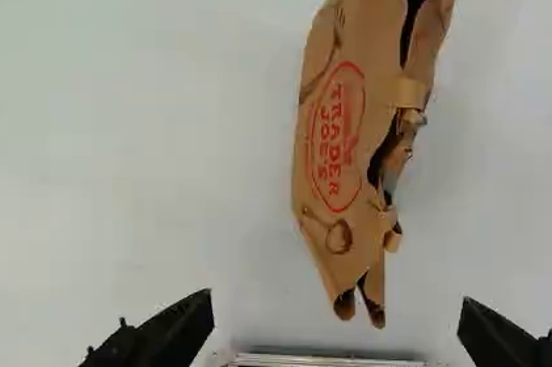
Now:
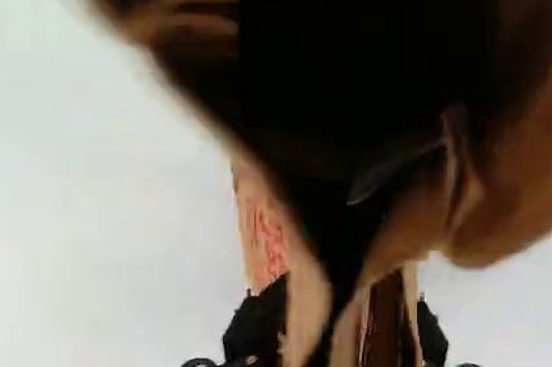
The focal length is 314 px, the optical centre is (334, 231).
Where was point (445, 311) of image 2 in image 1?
[421, 226]
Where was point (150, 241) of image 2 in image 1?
[223, 145]
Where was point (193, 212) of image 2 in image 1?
[260, 126]
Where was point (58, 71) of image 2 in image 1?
[195, 13]
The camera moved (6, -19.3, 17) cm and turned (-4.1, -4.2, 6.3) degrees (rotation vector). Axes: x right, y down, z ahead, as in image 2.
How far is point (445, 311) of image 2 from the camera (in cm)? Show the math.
Same point in image 1: (421, 226)
Lens distortion: small
Without the rotation = (421, 226) rotated by (4.1, 4.2, -6.3) degrees = (444, 192)
Parallax in y = 192 − 311 = -119 px
Pixels from centre = 192 − 231 = -39 px
Depth = (focal length × move down − pixels from centre × move ahead) ÷ parallax = (314 × (-19.3) − (-39) × 17) ÷ (-119) = (-6060.2 − (-663)) ÷ (-119) = -5397.2 ÷ (-119) = 45.4 cm
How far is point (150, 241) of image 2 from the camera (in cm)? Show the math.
Same point in image 1: (223, 145)
Lens distortion: small
Without the rotation = (223, 145) rotated by (4.1, 4.2, -6.3) degrees = (236, 134)
Parallax in y = 134 − 241 = -107 px
Pixels from centre = 134 − 231 = -97 px
Depth = (focal length × move down − pixels from centre × move ahead) ÷ parallax = (314 × (-19.3) − (-97) × 17) ÷ (-107) = (-6060.2 − (-1649)) ÷ (-107) = -4411.2 ÷ (-107) = 41.2 cm
